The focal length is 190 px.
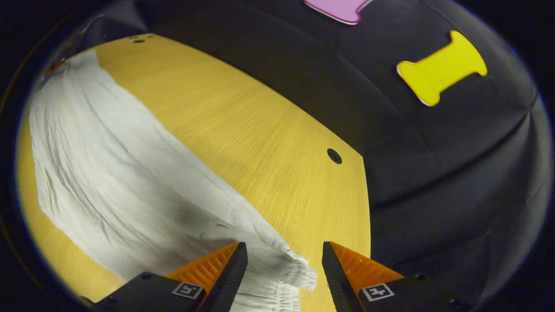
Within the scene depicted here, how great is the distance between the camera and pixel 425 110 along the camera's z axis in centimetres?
40.0

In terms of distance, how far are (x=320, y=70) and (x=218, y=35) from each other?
0.36 meters

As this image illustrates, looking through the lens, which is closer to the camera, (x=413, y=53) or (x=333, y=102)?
(x=413, y=53)

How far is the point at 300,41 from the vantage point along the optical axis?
0.42m

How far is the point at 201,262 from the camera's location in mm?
99

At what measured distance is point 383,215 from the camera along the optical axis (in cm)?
58.1

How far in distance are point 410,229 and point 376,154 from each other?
34.6 centimetres

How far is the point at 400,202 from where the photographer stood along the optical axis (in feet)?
1.81

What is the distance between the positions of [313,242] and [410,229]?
1.521 feet

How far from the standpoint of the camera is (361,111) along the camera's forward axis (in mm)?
522

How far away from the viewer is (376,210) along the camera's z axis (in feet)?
2.04

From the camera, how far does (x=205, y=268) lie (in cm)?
9.0

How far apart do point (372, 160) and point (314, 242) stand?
1.602 ft

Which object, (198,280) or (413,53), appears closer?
(198,280)

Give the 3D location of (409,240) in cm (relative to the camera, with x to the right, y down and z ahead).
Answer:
(45.4, 32.2, 43.9)

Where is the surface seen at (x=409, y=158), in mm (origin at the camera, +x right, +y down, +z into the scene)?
(467, 3, 523)

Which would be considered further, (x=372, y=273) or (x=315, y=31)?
(x=315, y=31)
